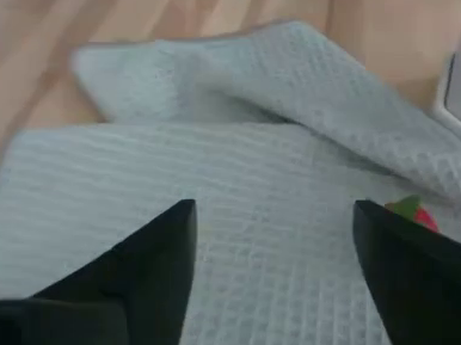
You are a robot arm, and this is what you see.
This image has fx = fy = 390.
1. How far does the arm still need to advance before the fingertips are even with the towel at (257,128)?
12.1 centimeters
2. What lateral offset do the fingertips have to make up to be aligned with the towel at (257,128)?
left 0.5 centimeters
